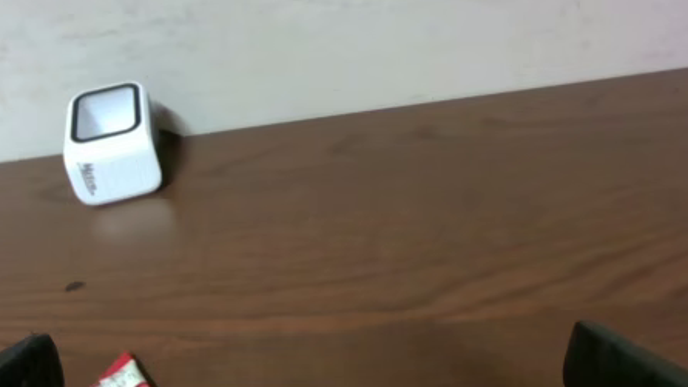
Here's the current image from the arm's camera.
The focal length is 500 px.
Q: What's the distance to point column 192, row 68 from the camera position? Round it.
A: around 57 cm
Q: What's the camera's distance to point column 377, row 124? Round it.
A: around 58 cm
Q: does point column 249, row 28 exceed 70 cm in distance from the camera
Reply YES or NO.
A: NO
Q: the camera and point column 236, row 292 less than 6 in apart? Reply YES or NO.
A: NO
